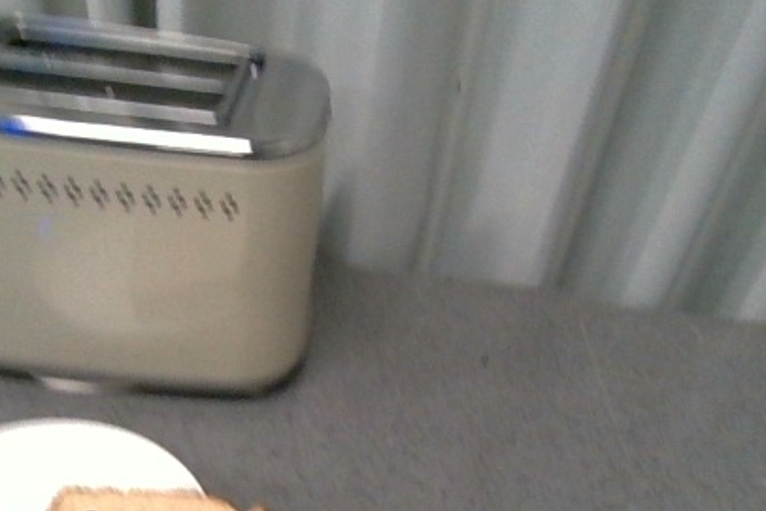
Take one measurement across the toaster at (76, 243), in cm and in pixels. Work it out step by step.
Real size ≈ 22.6 cm
Edges: (64, 381), (97, 22)
Apparent size = √((97 − 64)² + (381 − 22)²) = 361 px
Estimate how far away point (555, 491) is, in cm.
46.4
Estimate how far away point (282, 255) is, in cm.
42.6
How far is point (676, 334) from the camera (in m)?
0.621
